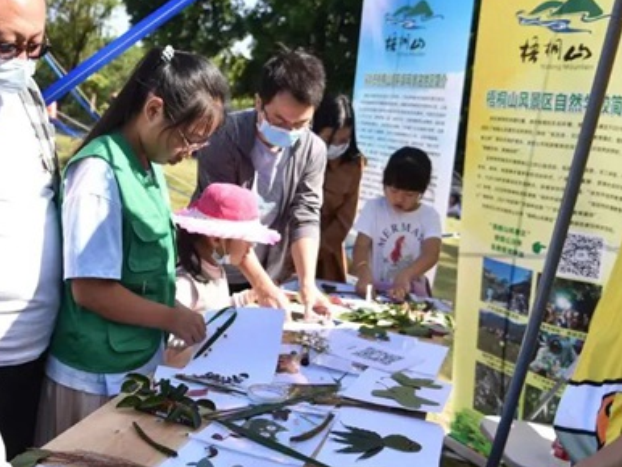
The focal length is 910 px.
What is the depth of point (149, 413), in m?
1.790
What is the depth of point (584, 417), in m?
1.526
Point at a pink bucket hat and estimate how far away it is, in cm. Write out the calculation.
Pixel: (226, 214)
Opposite edges: (174, 213), (281, 235)
Size in the image = √((281 − 174)² + (235 − 213)²) = 109 px
True size ≈ 27.8 cm
Distance from the camera = focal length × true size / size in the image = 910 × 27.8 / 109 = 232.1 cm
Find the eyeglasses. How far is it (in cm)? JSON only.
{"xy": [8, 47], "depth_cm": 187.6}
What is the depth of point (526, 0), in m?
3.007
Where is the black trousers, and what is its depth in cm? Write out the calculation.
Pixel: (13, 403)
Opposite edges: (7, 458), (21, 364)
Size in the image = √((21 − 7)² + (458 − 364)²) = 95 px
True size ≈ 21.7 cm
Distance from the camera = focal length × true size / size in the image = 910 × 21.7 / 95 = 207.9 cm
